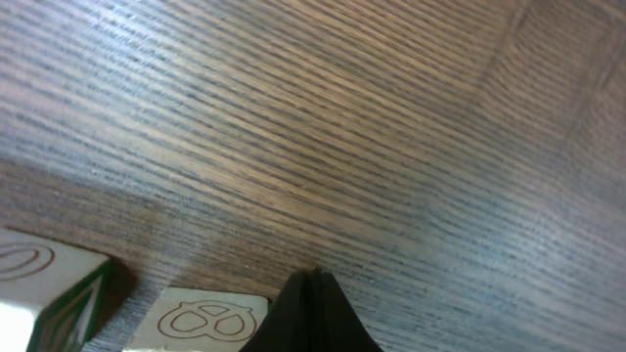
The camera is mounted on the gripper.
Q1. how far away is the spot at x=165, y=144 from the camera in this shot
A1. In camera coordinates, the spot at x=165, y=144 has a depth of 8.8cm.

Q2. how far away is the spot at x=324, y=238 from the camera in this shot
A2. In camera coordinates, the spot at x=324, y=238 has a depth of 9.7cm.

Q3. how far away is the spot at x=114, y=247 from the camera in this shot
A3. In camera coordinates, the spot at x=114, y=247 has a depth of 9.0cm.

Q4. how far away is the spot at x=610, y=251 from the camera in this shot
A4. In camera coordinates, the spot at x=610, y=251 has a depth of 11.2cm.

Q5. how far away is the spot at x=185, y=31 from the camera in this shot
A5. In camera coordinates, the spot at x=185, y=31 has a depth of 8.5cm.

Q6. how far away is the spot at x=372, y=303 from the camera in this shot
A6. In camera coordinates, the spot at x=372, y=303 has a depth of 10.3cm.

